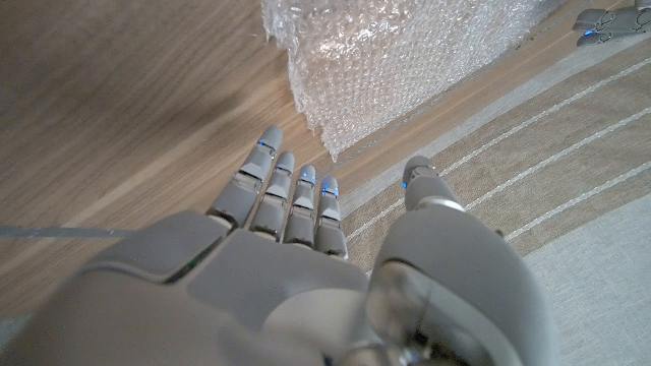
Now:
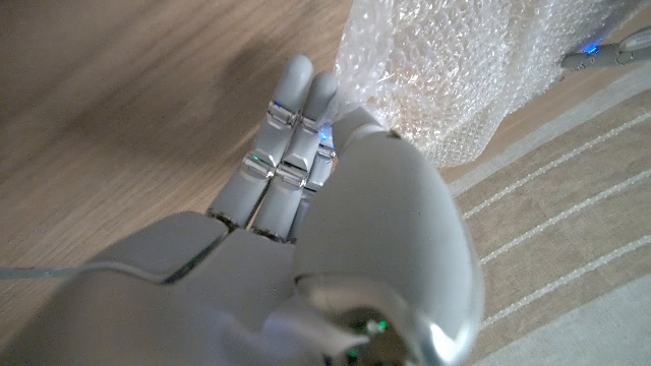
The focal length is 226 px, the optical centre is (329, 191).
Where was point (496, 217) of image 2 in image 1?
[453, 184]
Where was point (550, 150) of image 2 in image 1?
[503, 123]
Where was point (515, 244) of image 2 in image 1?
[467, 209]
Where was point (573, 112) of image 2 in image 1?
[524, 87]
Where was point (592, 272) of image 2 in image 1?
[527, 232]
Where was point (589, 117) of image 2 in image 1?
[537, 92]
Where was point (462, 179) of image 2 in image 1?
[425, 149]
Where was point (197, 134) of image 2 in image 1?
[112, 55]
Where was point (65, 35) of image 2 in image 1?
out of view
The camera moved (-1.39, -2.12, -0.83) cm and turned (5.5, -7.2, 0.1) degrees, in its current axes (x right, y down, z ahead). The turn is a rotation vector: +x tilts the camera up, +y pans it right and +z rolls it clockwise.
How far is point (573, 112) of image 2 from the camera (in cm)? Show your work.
In image 1: (524, 87)
Lens distortion: small, but non-square pixels can throw off triangulation
Depth by eye ≈ 59.2 cm
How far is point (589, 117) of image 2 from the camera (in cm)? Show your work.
In image 1: (537, 92)
Lens distortion: small, but non-square pixels can throw off triangulation
Depth by eye ≈ 57.8 cm
